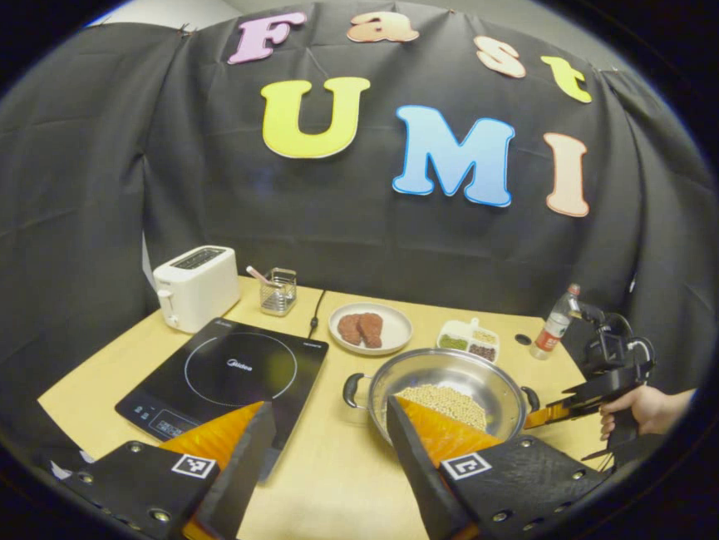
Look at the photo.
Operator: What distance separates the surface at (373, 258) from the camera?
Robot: It's roughly 836 mm from the lens.
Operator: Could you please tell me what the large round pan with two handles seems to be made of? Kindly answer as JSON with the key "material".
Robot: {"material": "metal"}
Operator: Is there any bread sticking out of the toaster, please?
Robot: No, there isn't.
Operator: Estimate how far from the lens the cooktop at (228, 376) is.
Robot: The depth is 392 mm.
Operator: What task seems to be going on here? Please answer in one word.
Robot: Cooking
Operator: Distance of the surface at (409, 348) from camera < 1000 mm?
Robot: yes
